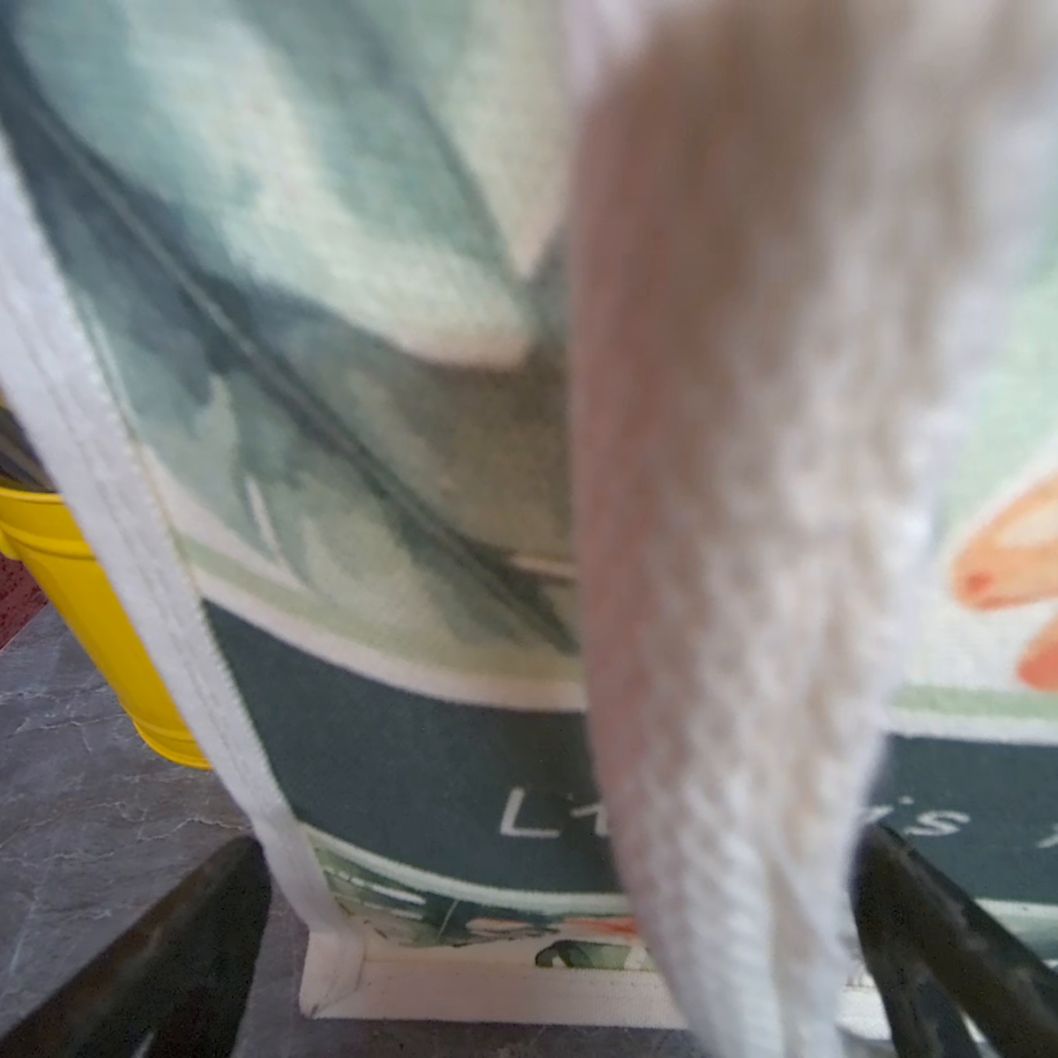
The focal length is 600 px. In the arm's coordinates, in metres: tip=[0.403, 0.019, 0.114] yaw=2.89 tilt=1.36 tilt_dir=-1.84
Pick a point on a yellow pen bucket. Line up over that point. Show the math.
Yellow pen bucket: at (33, 531)
Spot straight below the gripper: (536, 1042)
Offset right in the image ≈ -0.130 m
Offset up in the image ≈ 0.072 m
Image right, in the arm's axes = (cos(yaw), sin(yaw)) = (cos(2.89), sin(2.89)) = (-0.969, 0.249)
Image up, in the arm's axes = (-sin(yaw), cos(yaw)) = (-0.249, -0.969)
Move = offset right × image right + offset up × image up = -0.130 × (-0.969, 0.249) + 0.072 × (-0.249, -0.969) = (0.108, -0.102) m
Goal = tip + move = (0.403, 0.019) + (0.108, -0.102) = (0.511, -0.083) m
Distance to move = √(0.108² + (-0.102)²) = 0.149 m
Lined up to begin with (within 0.02 m)? 0.149 ≥ 0.02, so no
